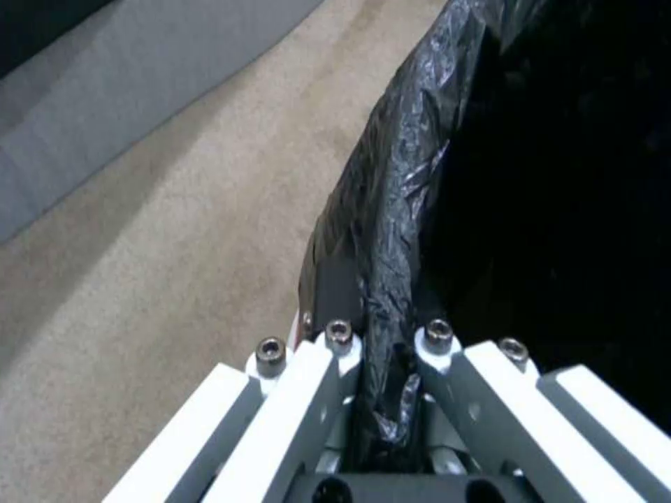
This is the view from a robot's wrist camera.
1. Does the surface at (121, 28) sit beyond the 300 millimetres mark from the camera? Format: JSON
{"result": true}
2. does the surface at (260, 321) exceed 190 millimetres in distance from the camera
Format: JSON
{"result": true}
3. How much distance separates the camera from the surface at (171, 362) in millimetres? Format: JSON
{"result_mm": 433}
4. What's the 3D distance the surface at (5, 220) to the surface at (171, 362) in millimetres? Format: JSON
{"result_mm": 266}
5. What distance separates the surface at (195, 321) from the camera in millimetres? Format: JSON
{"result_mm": 460}
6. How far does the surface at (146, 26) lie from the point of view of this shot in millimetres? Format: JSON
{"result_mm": 483}
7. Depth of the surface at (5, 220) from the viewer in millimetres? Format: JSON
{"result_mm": 445}
